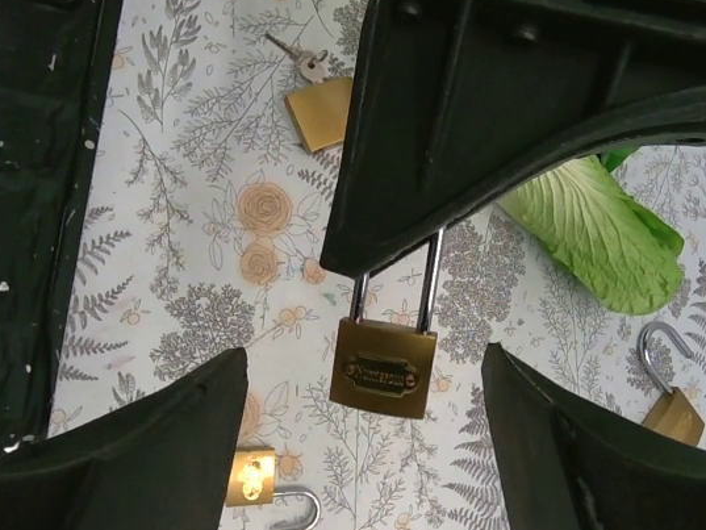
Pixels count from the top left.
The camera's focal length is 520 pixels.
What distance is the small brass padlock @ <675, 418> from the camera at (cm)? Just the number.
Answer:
47.4
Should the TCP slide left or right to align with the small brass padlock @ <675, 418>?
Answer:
right
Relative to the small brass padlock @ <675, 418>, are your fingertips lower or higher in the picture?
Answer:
higher
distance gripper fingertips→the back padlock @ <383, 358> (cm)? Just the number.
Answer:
0.6
